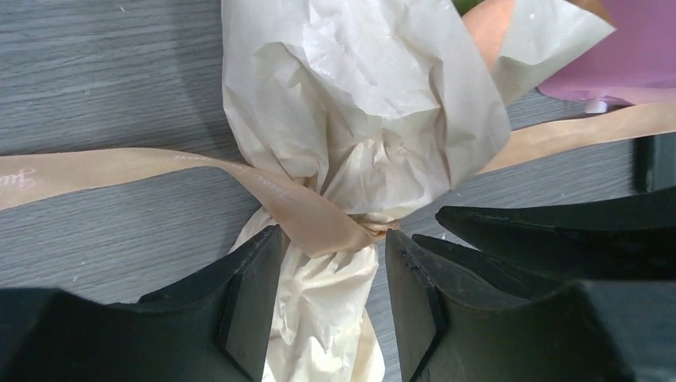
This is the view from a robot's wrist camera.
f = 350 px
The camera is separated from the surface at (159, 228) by 18.9 cm.
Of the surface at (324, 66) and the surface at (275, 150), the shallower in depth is the surface at (324, 66).
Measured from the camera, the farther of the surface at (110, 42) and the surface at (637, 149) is the surface at (637, 149).
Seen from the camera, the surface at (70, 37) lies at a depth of 15.7 cm.
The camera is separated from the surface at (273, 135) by 14.5 cm.
